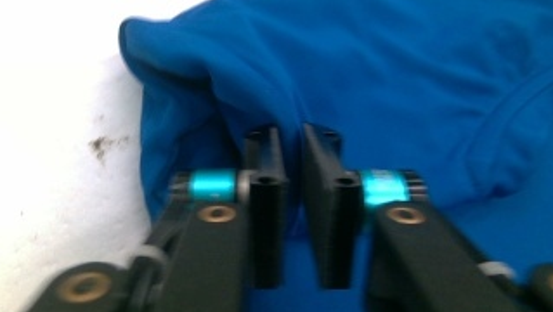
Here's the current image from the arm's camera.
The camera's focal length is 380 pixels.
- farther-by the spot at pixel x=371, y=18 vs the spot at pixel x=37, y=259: 6.7 centimeters.
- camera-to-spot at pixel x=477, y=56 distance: 18.3 centimeters.
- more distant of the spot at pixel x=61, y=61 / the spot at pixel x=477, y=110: The spot at pixel x=477, y=110.
